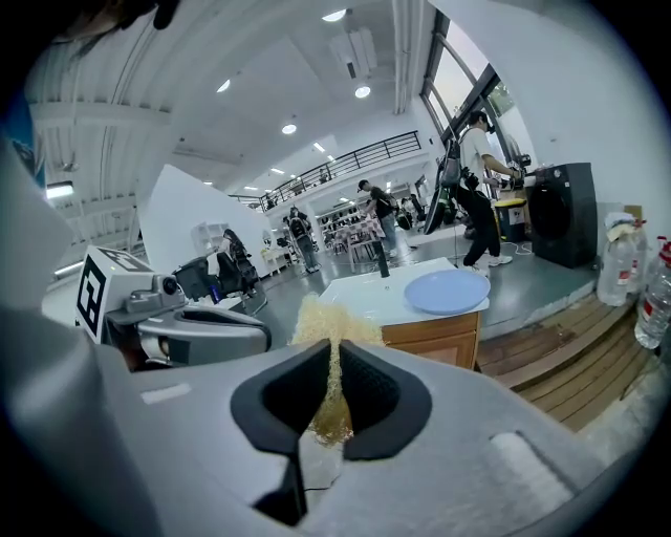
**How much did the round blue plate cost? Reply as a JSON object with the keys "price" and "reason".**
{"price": null, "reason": "The price of the plate can't be told from the photo."}

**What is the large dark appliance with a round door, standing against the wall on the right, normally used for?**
It is normally used for washing or drying clothes.

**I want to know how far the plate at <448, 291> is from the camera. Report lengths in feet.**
1.4 feet

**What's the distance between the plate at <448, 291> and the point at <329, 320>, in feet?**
1.6 feet

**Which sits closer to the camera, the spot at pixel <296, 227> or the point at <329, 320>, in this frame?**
the point at <329, 320>

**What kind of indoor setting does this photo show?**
A large, open workshop or lab space

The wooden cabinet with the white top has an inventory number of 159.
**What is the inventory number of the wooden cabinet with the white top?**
159

